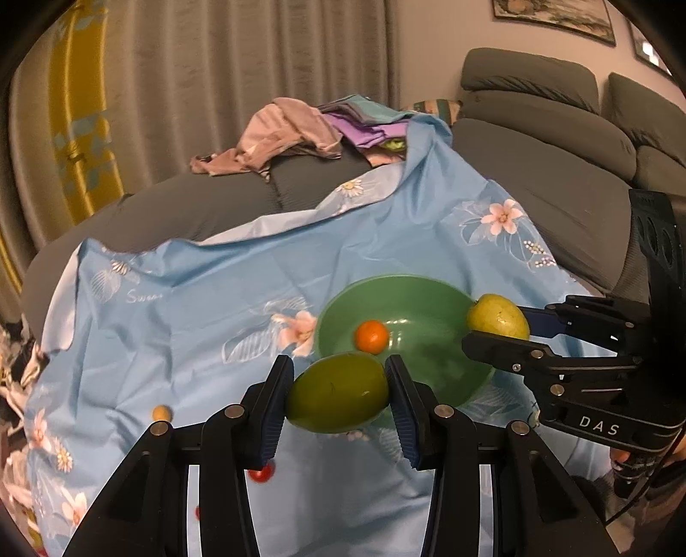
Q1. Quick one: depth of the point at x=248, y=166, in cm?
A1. Estimated at 55.2 centimetres.

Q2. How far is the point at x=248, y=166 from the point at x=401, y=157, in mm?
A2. Around 416 millimetres.

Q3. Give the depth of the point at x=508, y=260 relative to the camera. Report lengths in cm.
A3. Approximately 50.0 centimetres.

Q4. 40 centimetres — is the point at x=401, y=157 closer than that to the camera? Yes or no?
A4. No.

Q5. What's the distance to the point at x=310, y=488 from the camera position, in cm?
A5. The camera is 21.4 centimetres from the point at x=310, y=488.

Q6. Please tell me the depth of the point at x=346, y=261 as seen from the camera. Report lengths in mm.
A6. I'd estimate 477 millimetres.

